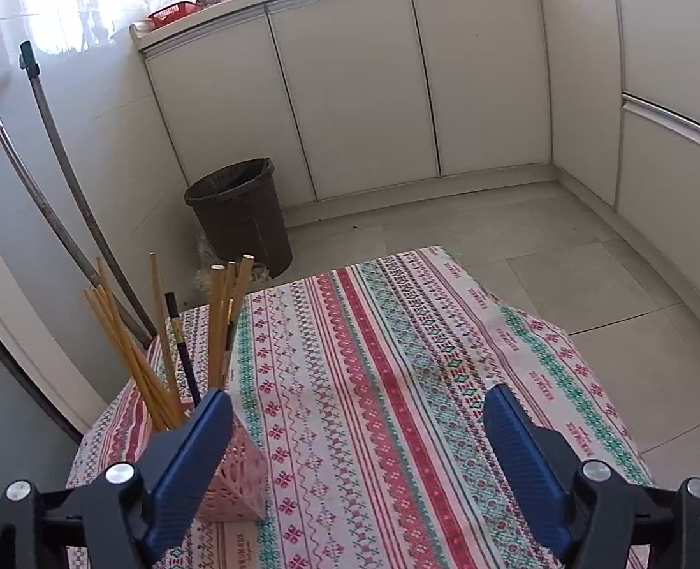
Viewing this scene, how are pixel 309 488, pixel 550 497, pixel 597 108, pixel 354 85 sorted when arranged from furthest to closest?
pixel 354 85, pixel 597 108, pixel 309 488, pixel 550 497

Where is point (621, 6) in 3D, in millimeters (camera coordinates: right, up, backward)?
(583, 610, -533)

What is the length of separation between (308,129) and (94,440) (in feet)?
3.223

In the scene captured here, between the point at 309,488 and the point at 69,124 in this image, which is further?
the point at 69,124

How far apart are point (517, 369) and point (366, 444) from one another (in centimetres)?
16.9

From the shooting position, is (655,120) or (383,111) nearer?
(655,120)

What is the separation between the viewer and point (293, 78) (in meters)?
1.003

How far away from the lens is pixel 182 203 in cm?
112.6

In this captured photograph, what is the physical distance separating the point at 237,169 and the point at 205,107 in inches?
8.69

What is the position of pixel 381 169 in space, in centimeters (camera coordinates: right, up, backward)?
(9.7, 35.7, -118.7)

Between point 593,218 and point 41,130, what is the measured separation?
1411 millimetres

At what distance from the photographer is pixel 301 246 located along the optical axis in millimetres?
1208

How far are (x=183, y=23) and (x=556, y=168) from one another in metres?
1.269

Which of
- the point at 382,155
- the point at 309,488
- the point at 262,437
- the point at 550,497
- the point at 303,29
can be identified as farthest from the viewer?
the point at 382,155

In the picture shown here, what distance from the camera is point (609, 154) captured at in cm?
81.0

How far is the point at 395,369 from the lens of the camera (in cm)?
39.2

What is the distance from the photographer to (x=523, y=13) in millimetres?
874

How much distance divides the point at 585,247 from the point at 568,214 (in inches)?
7.34

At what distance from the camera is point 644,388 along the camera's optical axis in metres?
0.547

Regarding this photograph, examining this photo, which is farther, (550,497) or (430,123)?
(430,123)

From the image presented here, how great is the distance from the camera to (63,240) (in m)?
0.505

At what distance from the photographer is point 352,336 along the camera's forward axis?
452mm

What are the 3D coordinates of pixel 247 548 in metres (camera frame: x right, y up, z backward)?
(-0.090, -0.225, -0.272)
